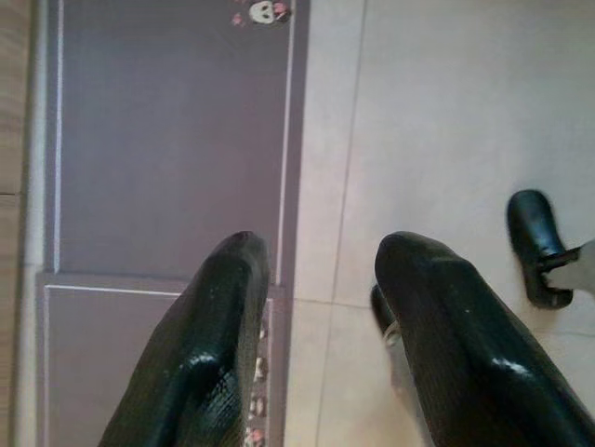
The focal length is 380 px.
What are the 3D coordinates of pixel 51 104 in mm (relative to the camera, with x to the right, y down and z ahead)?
(-413, -195, 621)

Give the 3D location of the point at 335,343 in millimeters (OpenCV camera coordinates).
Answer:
(58, 203, 630)

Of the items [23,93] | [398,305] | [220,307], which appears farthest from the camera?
[23,93]

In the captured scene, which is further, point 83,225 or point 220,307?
point 83,225

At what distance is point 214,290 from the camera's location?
2.58 inches

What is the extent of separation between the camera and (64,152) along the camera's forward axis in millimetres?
624

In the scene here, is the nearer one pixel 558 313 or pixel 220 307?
pixel 220 307

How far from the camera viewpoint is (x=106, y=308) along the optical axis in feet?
2.06

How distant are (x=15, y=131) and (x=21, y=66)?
3.99 inches

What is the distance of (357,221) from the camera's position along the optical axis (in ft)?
2.01

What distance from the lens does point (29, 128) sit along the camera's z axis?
24.11 inches

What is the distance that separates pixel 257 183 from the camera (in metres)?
0.61

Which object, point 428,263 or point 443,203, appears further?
point 443,203

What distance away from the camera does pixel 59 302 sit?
24.90 inches

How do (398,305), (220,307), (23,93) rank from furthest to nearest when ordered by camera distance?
1. (23,93)
2. (398,305)
3. (220,307)

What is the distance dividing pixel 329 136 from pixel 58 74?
0.46 metres

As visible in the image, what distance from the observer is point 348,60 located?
59.8 cm

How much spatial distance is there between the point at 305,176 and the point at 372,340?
29.3cm

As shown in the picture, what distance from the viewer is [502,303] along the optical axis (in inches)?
2.56

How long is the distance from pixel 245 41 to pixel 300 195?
260 mm

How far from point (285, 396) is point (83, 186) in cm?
48.9

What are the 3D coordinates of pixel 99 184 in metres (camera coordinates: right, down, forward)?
(-0.332, -0.062, 0.621)

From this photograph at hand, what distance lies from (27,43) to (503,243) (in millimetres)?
818
